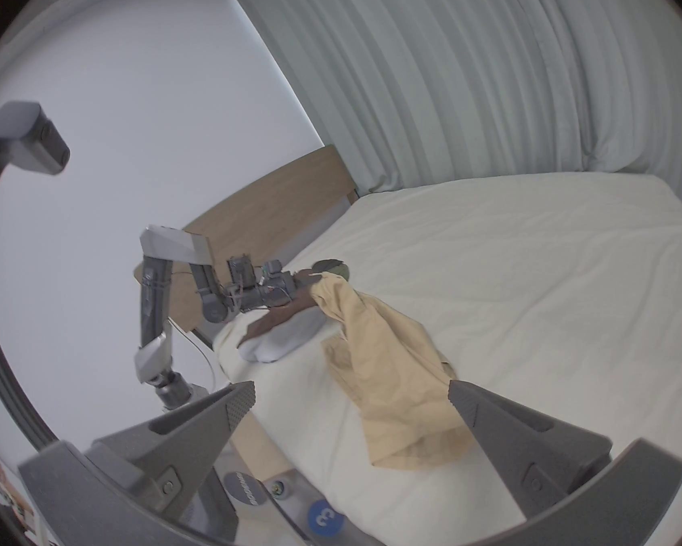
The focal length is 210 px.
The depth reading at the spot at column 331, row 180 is 144.9 centimetres.
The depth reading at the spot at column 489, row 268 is 48.8 centimetres.
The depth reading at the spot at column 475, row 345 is 35.8 centimetres.
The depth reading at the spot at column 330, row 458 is 31.7 centimetres.
